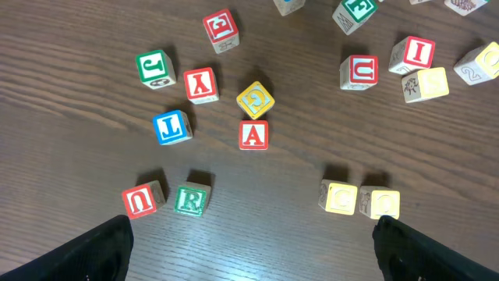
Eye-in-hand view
Question: How much should the hand move in the plane at right angles to the fingers to point right at the red-lettered cube at [201, 90] (inches)? Answer in JSON. Use signs: + is left and up.
Answer: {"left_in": 2.0, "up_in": 0.1}

Question: Is the pale yellow cube at [380, 198] sitting left or right of the fingertips? Answer in JSON.
Answer: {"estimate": "right"}

Question: What is the depth gap between the gripper fingertips and the pale yellow cube at [380, 198], along the approach direction only (inches)? Answer in JSON.
Answer: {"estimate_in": 5.4}

Question: From the fingertips, how far forward (along the gripper axis) is the yellow-topped cube at [255, 100] (inches)? Answer in JSON.
Answer: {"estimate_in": 7.2}

